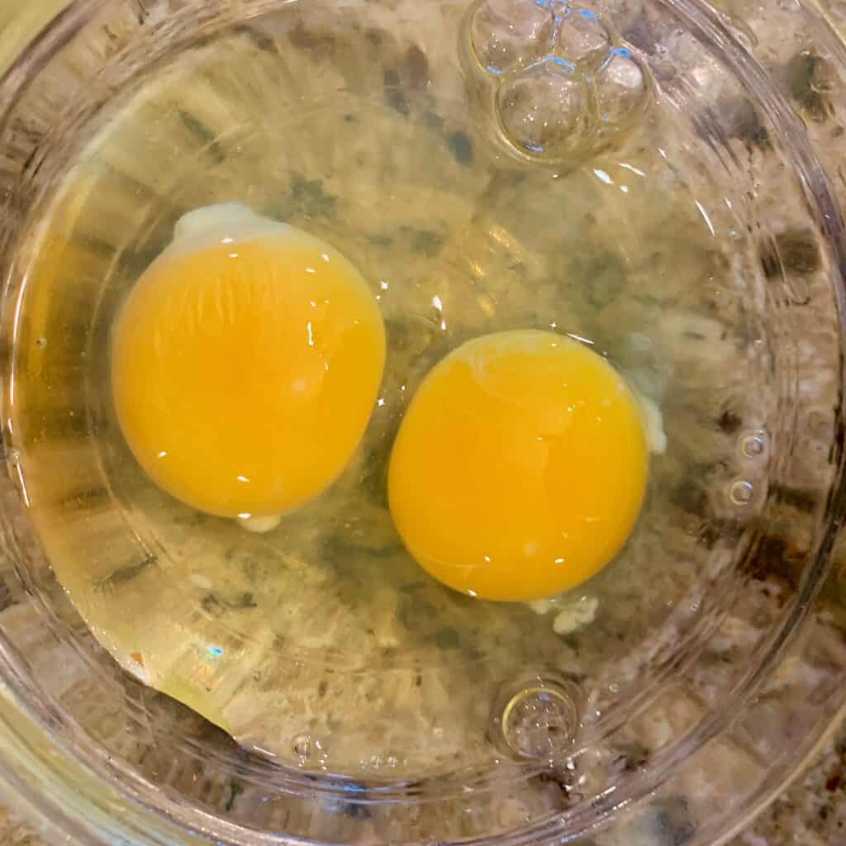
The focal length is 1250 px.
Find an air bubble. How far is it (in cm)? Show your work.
Location: (547, 110)
Edge pixels: (518, 73), (578, 149)
Size in the image = √((578 - 518)² + (149 - 73)²) = 97 px
Physical size ≈ 1.4 cm
Depth = focal length × physical size / size in the image = 1250 × 1.4 / 97 = 18.0 cm
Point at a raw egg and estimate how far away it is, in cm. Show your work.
Location: (246, 363)
Edge pixels: (236, 516), (256, 214)
Size in the image = √((256 - 236)² + (516 - 214)²) = 303 px
Physical size ≈ 3.9 cm
Depth = focal length × physical size / size in the image = 1250 × 3.9 / 303 = 16.1 cm
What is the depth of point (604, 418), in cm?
16.4
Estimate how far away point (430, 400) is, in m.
0.168
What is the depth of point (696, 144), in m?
0.188
